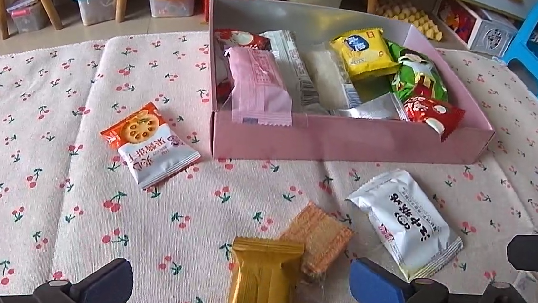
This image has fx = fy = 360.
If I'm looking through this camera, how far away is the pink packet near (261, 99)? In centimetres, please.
~22.7 centimetres
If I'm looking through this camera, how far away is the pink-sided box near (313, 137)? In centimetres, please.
~24.9 centimetres
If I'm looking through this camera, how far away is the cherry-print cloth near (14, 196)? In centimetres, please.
~22.8 centimetres
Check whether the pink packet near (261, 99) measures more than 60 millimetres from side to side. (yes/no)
no
